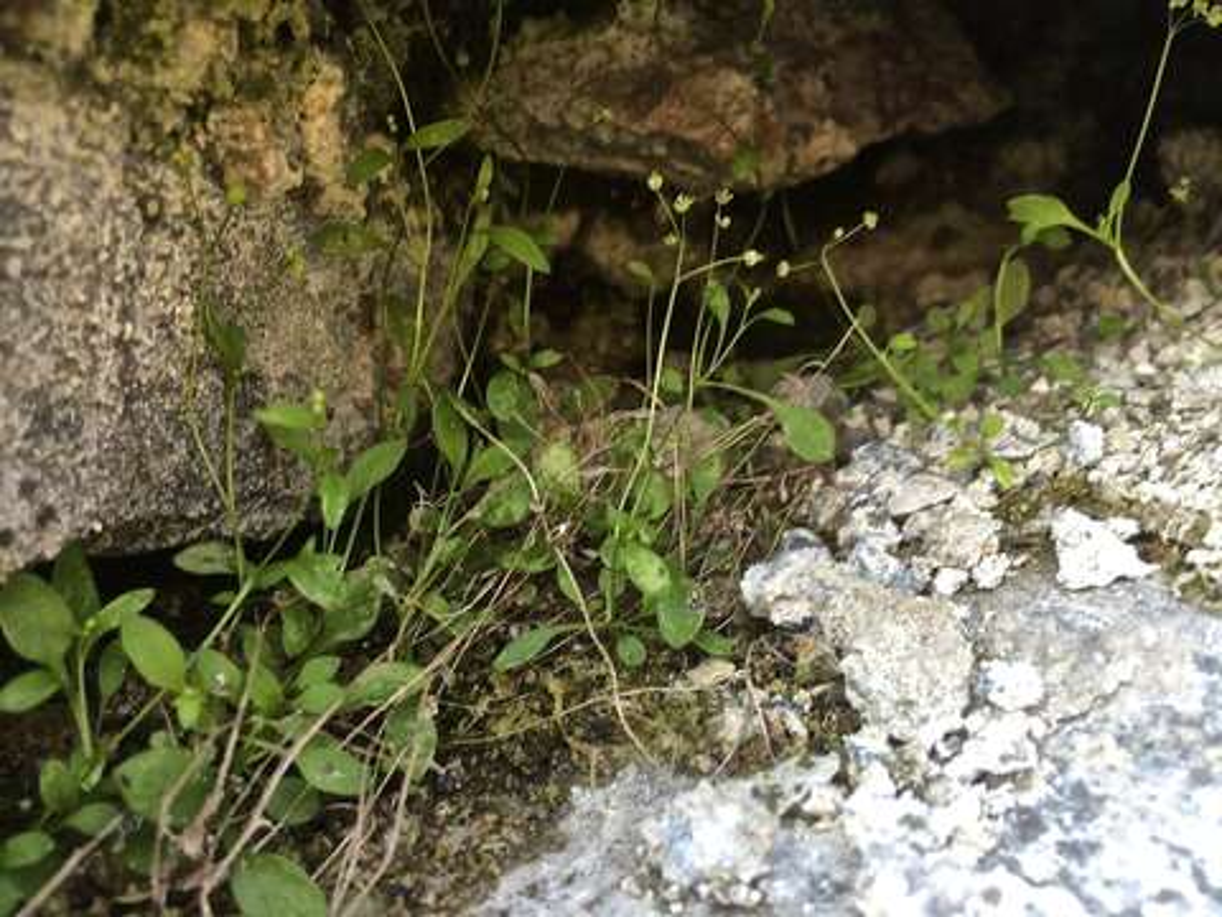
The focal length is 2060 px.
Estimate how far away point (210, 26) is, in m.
0.37
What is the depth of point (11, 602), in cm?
34.5
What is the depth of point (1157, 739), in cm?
34.0
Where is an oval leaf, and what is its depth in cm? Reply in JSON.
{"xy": [154, 653], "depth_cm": 34.0}
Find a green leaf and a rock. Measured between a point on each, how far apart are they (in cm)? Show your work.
Green leaf: at (161, 783), depth ≈ 33.3 cm
Rock: at (871, 640), depth ≈ 36.8 cm
Gap in the image plane ≈ 12.1 cm
Depth gap = 36.8 - 33.3 = 3.5 cm
Straight-line distance = √(gap in the image plane² + depth gap²) = √(12.1² + 3.5²) = 12.6 cm
